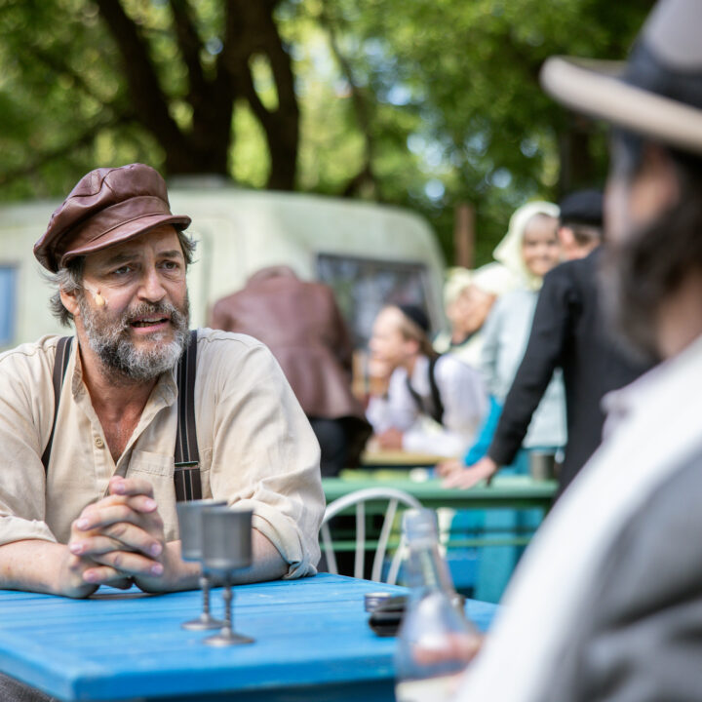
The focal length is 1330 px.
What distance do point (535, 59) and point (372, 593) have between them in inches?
431

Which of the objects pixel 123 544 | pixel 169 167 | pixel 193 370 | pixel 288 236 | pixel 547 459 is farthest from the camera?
pixel 169 167

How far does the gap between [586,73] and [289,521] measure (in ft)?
5.00

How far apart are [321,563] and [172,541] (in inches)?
83.1

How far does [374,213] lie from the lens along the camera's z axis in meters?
11.1

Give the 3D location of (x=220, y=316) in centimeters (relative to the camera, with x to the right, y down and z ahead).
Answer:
(-66, -17, 671)

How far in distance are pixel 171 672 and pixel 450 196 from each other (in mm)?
14870

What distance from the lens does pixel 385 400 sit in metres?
9.39

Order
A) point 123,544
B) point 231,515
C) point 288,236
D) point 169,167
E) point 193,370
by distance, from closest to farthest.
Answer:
point 231,515
point 123,544
point 193,370
point 288,236
point 169,167

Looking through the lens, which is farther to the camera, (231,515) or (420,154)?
(420,154)

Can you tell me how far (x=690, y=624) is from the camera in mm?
1061

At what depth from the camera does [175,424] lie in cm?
295

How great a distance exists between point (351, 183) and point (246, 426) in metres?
12.6

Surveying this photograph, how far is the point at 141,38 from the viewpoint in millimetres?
13242

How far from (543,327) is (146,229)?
207 cm

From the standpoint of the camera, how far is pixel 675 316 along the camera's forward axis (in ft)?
4.19

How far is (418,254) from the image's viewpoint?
11422 mm

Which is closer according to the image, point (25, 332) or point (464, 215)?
point (25, 332)

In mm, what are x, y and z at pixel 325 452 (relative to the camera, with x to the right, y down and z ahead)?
(-125, 494, 6445)

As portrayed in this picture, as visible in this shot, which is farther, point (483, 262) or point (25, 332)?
point (483, 262)

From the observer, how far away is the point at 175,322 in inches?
120

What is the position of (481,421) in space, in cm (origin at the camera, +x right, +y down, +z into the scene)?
(77, 42, 790)

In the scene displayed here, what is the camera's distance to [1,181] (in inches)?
605
